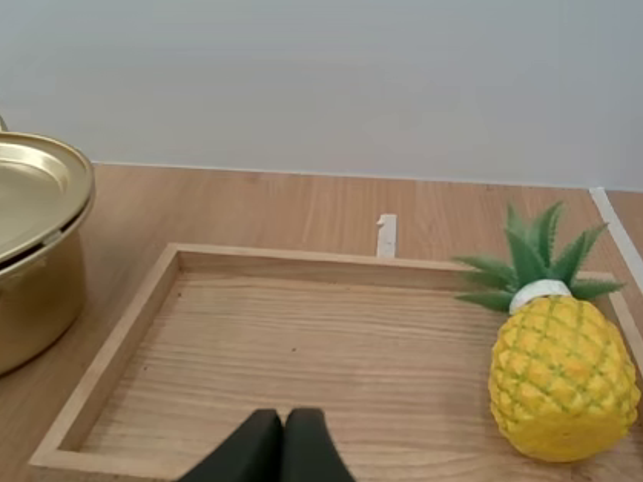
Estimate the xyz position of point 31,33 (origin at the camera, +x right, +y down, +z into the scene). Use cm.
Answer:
(-21.3, -15.3, 45.7)

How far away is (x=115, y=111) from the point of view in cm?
48.5

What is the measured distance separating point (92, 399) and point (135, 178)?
258mm

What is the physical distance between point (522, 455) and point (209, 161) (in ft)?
1.140

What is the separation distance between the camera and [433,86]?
0.439 meters

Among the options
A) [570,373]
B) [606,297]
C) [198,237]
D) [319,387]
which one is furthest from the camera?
[198,237]

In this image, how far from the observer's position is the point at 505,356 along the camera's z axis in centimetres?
23.6

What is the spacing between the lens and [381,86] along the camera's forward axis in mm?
444

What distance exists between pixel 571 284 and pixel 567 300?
29 millimetres

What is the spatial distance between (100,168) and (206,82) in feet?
0.398

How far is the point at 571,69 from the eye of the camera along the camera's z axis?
0.418 m

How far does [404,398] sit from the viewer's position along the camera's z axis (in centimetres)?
27.5

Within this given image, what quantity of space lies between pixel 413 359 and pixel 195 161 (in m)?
0.283

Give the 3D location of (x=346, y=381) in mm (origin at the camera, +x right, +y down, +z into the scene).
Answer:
(12, 68, 285)

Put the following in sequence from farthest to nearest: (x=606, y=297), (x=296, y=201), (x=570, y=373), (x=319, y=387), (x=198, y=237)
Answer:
(x=296, y=201)
(x=198, y=237)
(x=606, y=297)
(x=319, y=387)
(x=570, y=373)

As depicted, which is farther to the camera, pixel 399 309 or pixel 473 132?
pixel 473 132

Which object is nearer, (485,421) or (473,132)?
(485,421)

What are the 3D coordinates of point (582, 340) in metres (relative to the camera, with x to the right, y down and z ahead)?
(0.100, 0.038, 0.221)

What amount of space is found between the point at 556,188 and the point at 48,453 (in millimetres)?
397

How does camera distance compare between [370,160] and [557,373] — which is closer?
[557,373]

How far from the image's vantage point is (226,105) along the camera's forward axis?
46.9cm

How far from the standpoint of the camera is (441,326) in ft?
1.041

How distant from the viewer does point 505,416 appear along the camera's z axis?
0.751 feet
